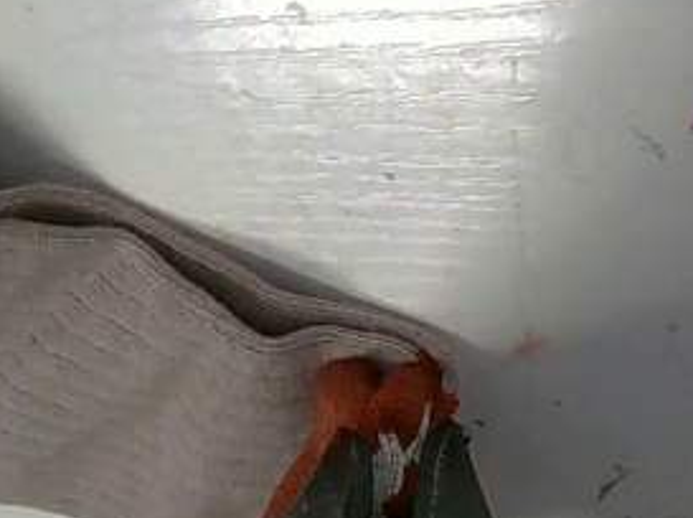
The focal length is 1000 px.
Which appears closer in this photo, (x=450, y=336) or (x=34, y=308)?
(x=450, y=336)

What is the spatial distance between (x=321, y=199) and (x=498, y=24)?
0.036 metres

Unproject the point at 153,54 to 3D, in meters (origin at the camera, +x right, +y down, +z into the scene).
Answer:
(-0.025, -0.026, 0.133)

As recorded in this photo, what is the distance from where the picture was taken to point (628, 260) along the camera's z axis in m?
0.121

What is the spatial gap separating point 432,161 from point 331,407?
4.3cm

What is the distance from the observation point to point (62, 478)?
19.3cm

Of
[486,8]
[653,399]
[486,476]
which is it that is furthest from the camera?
[486,476]

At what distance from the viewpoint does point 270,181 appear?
13.7cm

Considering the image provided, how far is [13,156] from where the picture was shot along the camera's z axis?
0.507ft

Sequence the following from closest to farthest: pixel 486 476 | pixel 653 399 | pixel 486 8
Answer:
pixel 486 8 < pixel 653 399 < pixel 486 476

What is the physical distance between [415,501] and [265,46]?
5.8 centimetres

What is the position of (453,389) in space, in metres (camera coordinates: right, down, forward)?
(0.016, 0.019, 0.145)

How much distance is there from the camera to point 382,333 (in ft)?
0.469

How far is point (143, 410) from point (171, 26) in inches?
2.79

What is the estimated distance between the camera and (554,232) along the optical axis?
123mm

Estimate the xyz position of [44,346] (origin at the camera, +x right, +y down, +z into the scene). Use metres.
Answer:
(-0.050, 0.015, 0.170)

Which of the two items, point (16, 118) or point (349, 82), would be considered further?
point (16, 118)

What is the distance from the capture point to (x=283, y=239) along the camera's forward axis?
0.142m

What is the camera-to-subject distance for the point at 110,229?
0.498ft

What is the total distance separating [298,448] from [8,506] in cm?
7.2

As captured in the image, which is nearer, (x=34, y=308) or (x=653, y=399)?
(x=653, y=399)

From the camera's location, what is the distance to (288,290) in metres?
0.148

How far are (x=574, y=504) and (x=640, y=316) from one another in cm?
3.9
